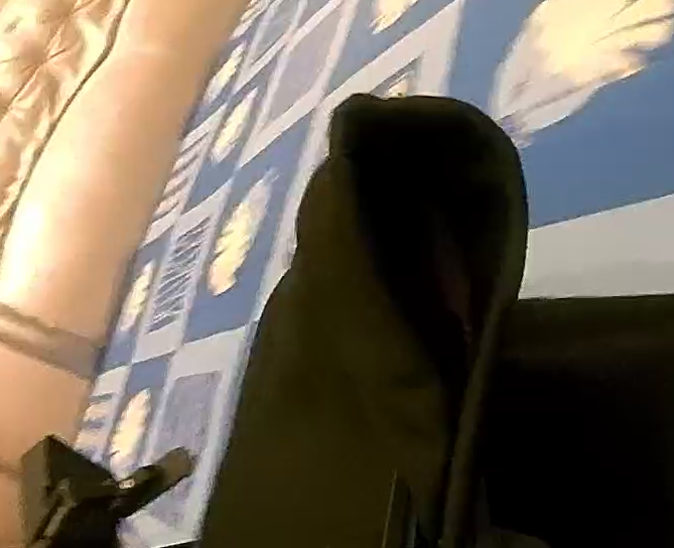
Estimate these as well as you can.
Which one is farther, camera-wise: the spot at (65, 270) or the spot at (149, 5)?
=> spot at (149, 5)
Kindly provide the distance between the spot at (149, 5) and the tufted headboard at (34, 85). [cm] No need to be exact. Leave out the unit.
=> 32
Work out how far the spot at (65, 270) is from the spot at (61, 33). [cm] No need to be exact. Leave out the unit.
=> 57
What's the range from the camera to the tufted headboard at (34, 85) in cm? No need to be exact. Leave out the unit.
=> 119
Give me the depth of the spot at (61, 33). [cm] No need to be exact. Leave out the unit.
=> 124
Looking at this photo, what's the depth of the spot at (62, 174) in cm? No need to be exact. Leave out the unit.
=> 115
